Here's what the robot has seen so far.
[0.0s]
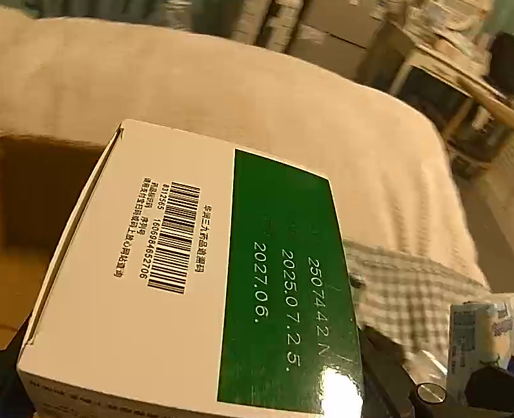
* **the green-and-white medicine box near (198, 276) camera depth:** 93 millimeters
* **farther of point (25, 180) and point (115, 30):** point (115, 30)
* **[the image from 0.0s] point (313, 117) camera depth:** 562 millimeters
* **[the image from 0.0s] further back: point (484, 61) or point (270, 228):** point (484, 61)
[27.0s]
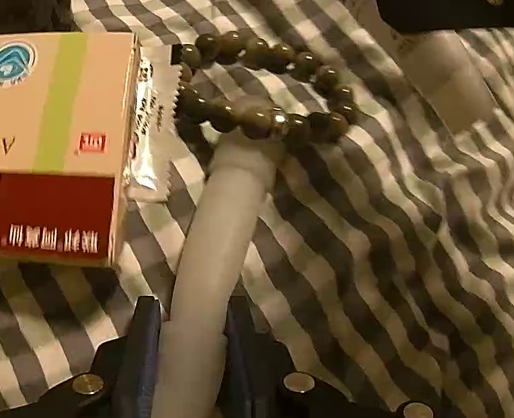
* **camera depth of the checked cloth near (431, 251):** 139 millimeters
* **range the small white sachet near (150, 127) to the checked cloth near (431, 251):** 111 millimeters
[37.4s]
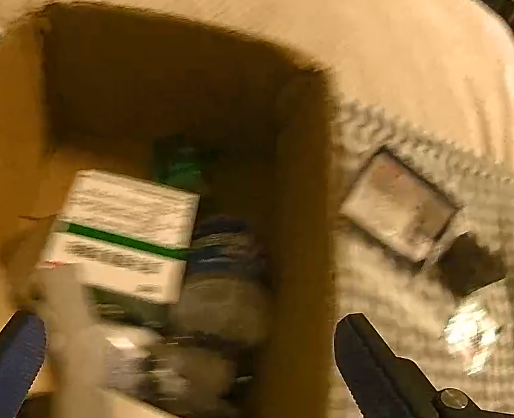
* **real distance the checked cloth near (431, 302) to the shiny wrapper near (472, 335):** 66 millimeters
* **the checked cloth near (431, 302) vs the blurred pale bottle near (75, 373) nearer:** the blurred pale bottle
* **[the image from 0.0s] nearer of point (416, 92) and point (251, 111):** point (251, 111)
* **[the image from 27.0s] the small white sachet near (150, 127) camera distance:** 129 millimeters
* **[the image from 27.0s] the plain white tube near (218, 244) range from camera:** 116 millimeters
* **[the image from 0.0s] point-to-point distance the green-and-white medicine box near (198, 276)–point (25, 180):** 270 millimeters
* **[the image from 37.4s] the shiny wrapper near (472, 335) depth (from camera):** 352 millimeters
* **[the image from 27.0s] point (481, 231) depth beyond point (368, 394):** 33 millimeters
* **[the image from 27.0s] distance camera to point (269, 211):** 130 millimeters
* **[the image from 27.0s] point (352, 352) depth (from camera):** 118 millimeters
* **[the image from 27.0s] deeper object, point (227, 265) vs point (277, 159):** point (277, 159)
